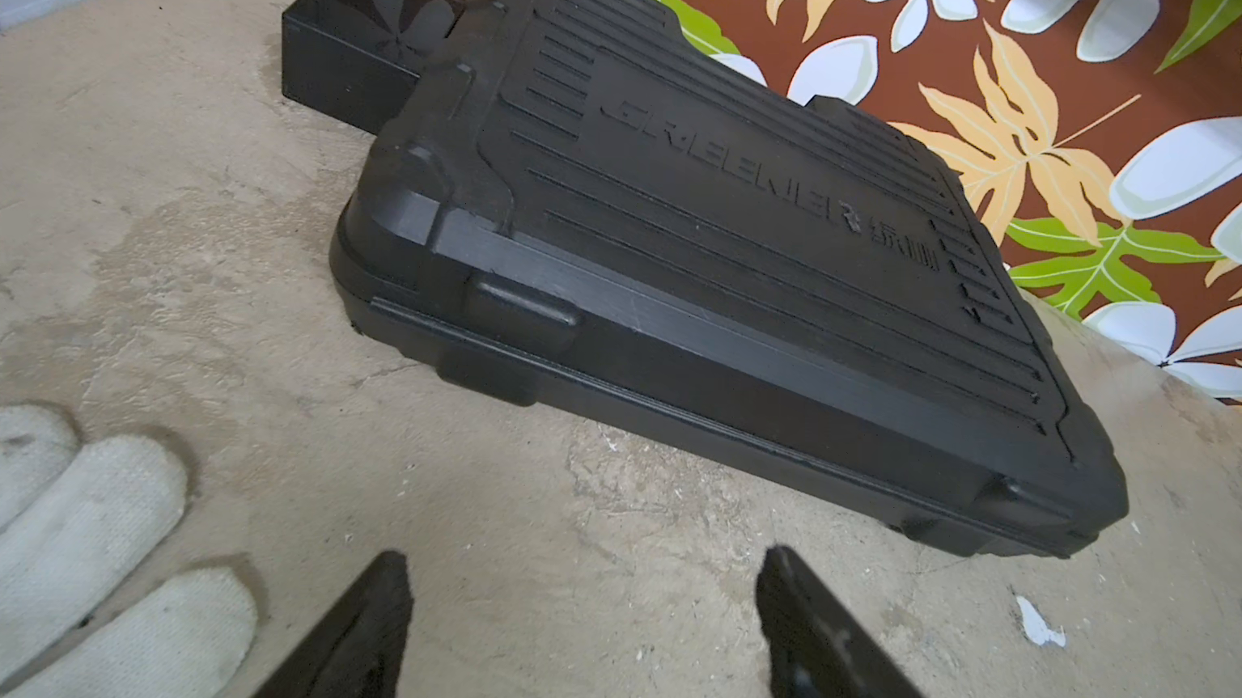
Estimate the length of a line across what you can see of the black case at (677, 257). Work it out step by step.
Actual size ≈ 35.0 cm
Opposite edges: (401, 109), (1127, 499)
Apparent size = √((1127 - 401)² + (499 - 109)²) = 824 px
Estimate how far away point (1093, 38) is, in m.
0.433
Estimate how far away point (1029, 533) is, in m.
0.253
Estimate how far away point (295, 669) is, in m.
0.068
